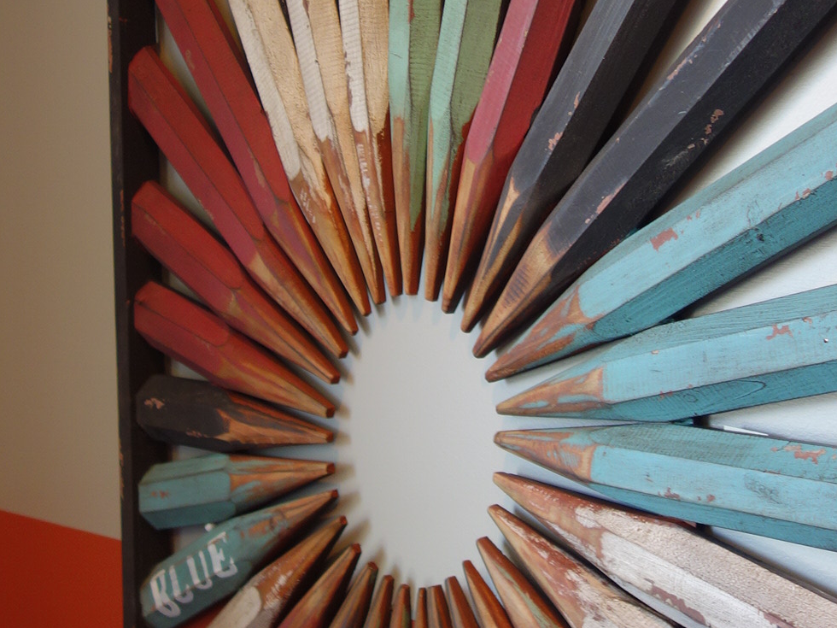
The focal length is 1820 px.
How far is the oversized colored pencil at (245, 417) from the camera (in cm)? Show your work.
Opposite edges: (135, 405), (331, 435)
Real size across the view ≈ 14.7 cm
Size in pixels = √((331 - 135)² + (435 - 405)²) = 198 px
Distance = focal length × real size / size in pixels = 1820 × 14.7 / 198 = 135.1 cm
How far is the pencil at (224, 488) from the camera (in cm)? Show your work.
Opposite edges: (137, 498), (332, 466)
Real size across the view ≈ 14.6 cm
Size in pixels = √((332 - 137)² + (498 - 466)²) = 198 px
Distance = focal length × real size / size in pixels = 1820 × 14.6 / 198 = 134.2 cm
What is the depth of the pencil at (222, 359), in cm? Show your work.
Opposite edges: (135, 298), (331, 416)
Real size across the view ≈ 17.0 cm
Size in pixels = √((331 - 135)² + (416 - 298)²) = 229 px
Distance = focal length × real size / size in pixels = 1820 × 17.0 / 229 = 135.1 cm
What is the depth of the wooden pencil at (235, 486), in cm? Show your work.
Opposite edges: (138, 499), (330, 469)
Real size across the view ≈ 14.4 cm
Size in pixels = √((330 - 138)² + (499 - 469)²) = 194 px
Distance = focal length × real size / size in pixels = 1820 × 14.4 / 194 = 135.1 cm
